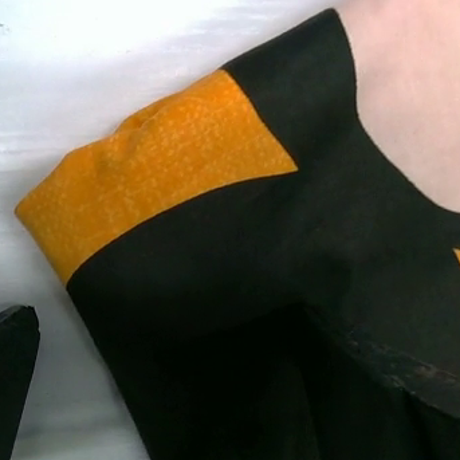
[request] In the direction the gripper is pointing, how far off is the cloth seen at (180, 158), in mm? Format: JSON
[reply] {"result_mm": 29}
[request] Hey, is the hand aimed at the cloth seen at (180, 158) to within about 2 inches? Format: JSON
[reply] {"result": true}
